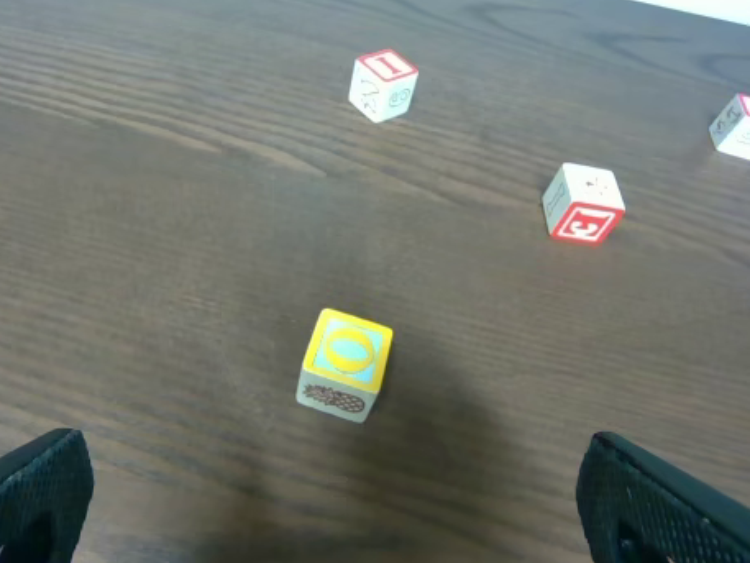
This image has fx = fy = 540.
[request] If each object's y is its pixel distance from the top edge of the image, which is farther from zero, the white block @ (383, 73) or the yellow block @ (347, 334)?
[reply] the yellow block
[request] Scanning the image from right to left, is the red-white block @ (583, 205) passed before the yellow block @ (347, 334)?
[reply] yes
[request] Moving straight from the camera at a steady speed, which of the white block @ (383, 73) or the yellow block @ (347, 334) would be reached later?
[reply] the white block
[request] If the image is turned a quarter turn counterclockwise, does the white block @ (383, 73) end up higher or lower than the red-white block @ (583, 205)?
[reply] lower
